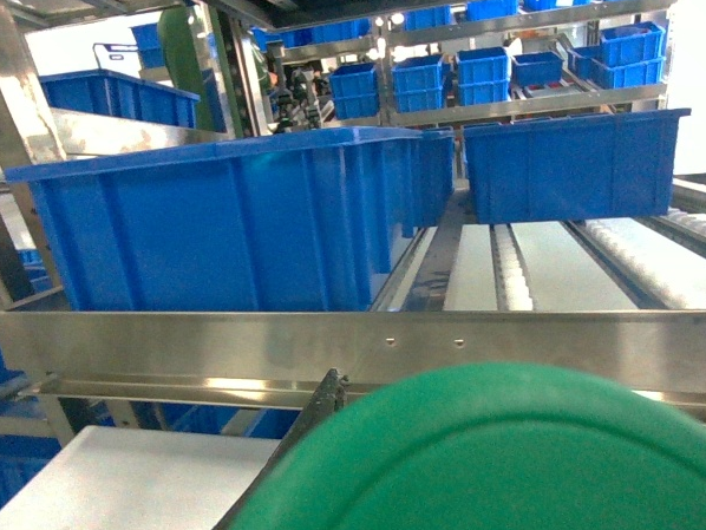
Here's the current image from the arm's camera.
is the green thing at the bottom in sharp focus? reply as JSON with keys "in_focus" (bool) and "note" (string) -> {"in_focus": false, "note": "The green object in the foreground is soft and blurry."}
Depth to pixel (103,178), please. Answer in cm. Leave out the unit. -> 43.1
Report the depth value at pixel (338,357). Answer in cm. Leave out the unit. -> 44.4
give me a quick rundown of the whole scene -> A metal-framed rack with roller tracks holds large blue plastic bins, with smaller blue crates on the shelves above. A rounded green object fills the lower right foreground, close to the camera. A plain white surface is visible at the lower left.
Judge whether the point seen at (496,458) lies more than 10 cm away from the camera. Write 1 for yes and 0 for no. -> 0
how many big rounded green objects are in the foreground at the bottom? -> There is one.
